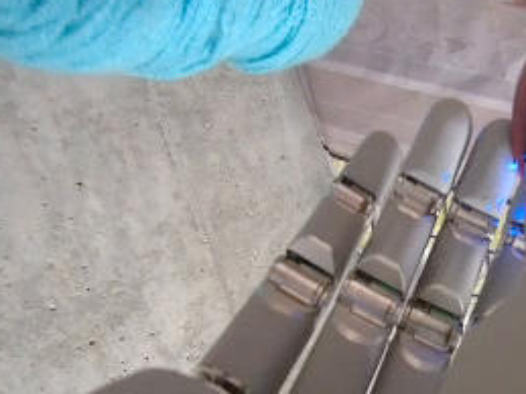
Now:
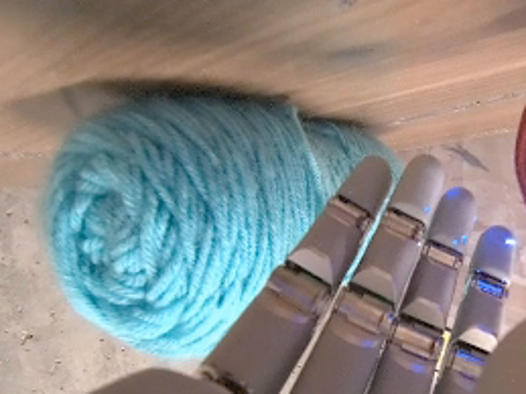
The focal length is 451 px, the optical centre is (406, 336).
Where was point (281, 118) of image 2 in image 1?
out of view
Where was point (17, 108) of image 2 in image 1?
out of view
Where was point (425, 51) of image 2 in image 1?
out of view
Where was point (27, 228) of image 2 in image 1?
out of view
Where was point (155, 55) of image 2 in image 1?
out of view
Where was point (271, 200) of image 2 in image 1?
out of view
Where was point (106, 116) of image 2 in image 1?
out of view
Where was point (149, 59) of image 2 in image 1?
out of view
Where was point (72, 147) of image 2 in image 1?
out of view
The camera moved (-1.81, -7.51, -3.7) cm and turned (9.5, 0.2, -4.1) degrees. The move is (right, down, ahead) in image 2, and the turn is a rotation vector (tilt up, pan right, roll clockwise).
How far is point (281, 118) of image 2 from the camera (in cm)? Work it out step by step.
Match in image 1: out of view, so can't triangulate
Depth ≈ 20.6 cm
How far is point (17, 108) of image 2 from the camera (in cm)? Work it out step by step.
Match in image 1: out of view, so can't triangulate
Depth ≈ 17.3 cm
